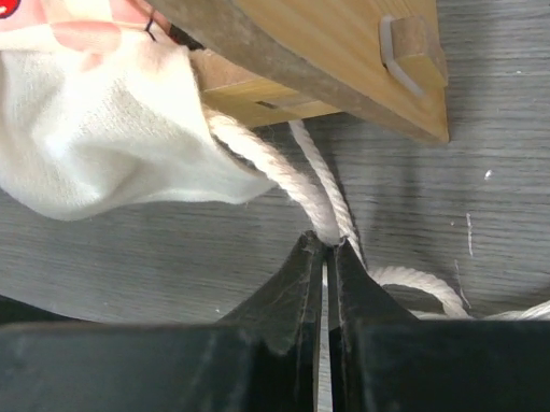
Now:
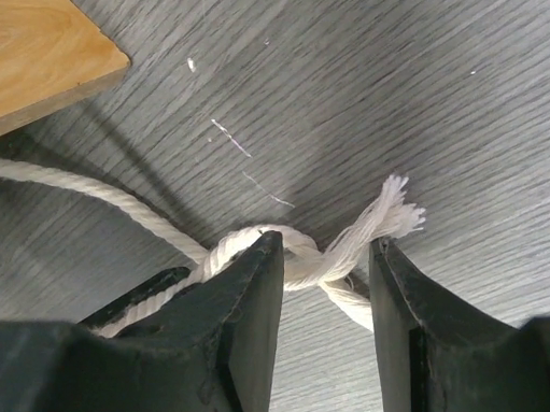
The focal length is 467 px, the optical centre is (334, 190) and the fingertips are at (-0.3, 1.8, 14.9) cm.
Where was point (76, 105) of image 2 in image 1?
[391, 131]
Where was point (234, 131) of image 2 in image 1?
[477, 232]
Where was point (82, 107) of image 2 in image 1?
[395, 135]
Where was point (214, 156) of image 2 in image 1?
[445, 235]
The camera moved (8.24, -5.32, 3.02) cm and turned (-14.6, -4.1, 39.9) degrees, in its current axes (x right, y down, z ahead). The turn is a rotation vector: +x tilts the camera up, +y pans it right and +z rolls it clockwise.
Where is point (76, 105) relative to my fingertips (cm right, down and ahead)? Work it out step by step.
In image 1: (391, 131)
Lens distortion: small
Corrected for the turn = (391, 131) rotated by (14.6, 4.1, -39.9) degrees = (330, -25)
Shift in x = 330 - 76 = 254 px
Pixels from centre = 330 - 334 = -4 px
Depth = (focal length × move right - pixels from centre × move ahead) / shift = (467 × 8.24 - (-4) × 3.02) / 254 = (3848.08 - (-12.08)) / 254 = 3860.16 / 254 = 15.2 cm
Right of the camera = (x - centre x) × depth / focal length = (76 - 334) × 15.2 / 467 = -8.4 cm
Down from the camera = (y - centre y) × depth / focal length = (105 - 190) × 15.2 / 467 = -2.8 cm
From the fingertips = (right, down, depth) - fingertips = (-8.4, -2.8, 15.2) - (-0.3, 1.8, 14.9) = (-8.1, -4.6, 0.3) cm
Between the fingers? no
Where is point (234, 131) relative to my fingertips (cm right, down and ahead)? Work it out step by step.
In image 1: (477, 232)
Lens distortion: small
Corrected for the turn = (477, 232) rotated by (14.6, 4.1, -39.9) degrees = (470, 1)
Shift in x = 470 - 234 = 236 px
Pixels from centre = 470 - 334 = 136 px
Depth = (focal length × move right - pixels from centre × move ahead) / shift = (467 × 8.24 - 136 × 3.02) / 236 = (3848.08 - 410.72) / 236 = 3437.36 / 236 = 14.6 cm
Right of the camera = (x - centre x) × depth / focal length = (234 - 334) × 14.6 / 467 = -3.1 cm
Down from the camera = (y - centre y) × depth / focal length = (131 - 190) × 14.6 / 467 = -1.8 cm
From the fingertips = (right, down, depth) - fingertips = (-3.1, -1.8, 14.6) - (-0.3, 1.8, 14.9) = (-2.8, -3.6, -0.3) cm
Between the fingers? no
